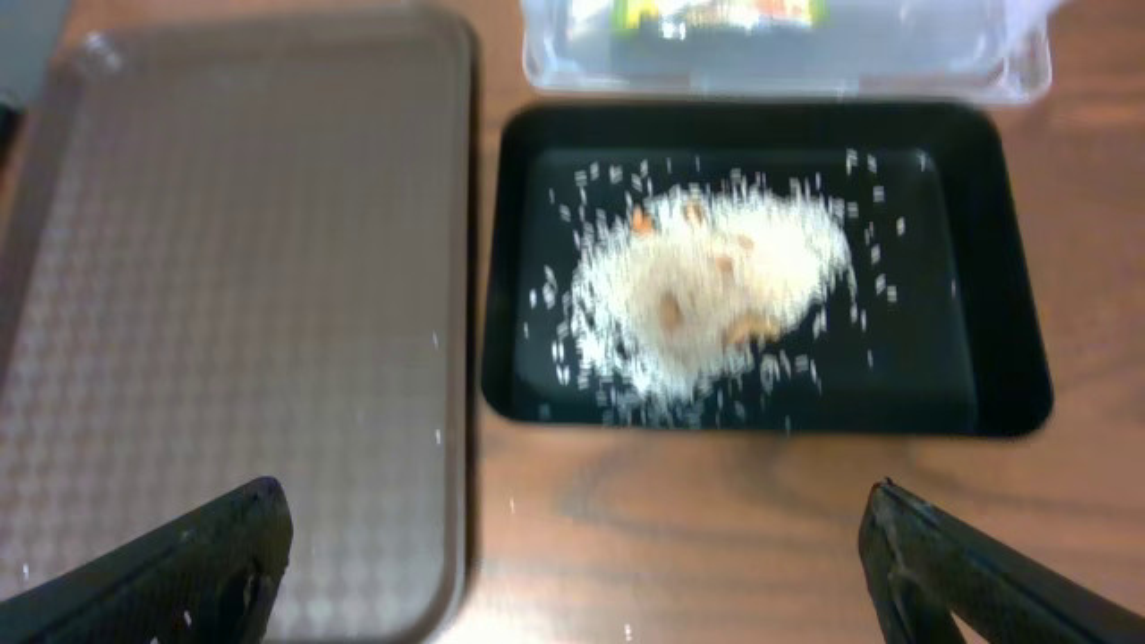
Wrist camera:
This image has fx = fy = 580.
The longest measurement of the black tray @ (940,372) is around 278 mm.
The photo places the black tray @ (940,372) at a depth of 313 mm.
The physical width of the black tray @ (940,372) comes out to 183 mm.
